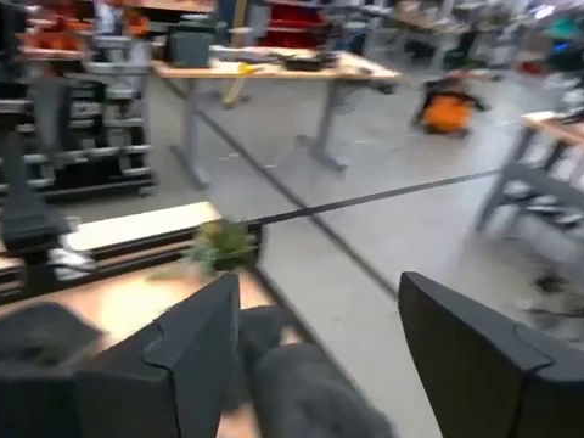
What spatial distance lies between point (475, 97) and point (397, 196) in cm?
218.0

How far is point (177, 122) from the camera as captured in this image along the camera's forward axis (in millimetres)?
3692

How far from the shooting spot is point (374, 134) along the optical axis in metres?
4.295

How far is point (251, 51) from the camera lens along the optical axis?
9.179 feet

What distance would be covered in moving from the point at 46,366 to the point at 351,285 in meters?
1.826

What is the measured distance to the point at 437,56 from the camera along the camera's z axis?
596.5 centimetres

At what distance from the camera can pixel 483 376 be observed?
0.069 m

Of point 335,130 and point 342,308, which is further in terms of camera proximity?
point 335,130

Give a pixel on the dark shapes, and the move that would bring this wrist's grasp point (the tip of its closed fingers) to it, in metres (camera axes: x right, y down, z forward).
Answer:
[313,389], offset (0.022, 0.214, 0.424)

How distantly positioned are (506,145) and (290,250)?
11.920ft

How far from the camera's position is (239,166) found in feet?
10.427

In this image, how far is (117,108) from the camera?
2270mm

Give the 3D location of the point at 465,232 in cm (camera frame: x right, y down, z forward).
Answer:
(127.0, 10.3, 290.8)

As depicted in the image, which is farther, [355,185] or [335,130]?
[335,130]

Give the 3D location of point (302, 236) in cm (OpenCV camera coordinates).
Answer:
(6.5, 11.4, 252.9)

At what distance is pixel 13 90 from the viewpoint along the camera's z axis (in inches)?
12.24

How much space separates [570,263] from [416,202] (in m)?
1.094

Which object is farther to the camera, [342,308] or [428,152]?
[428,152]
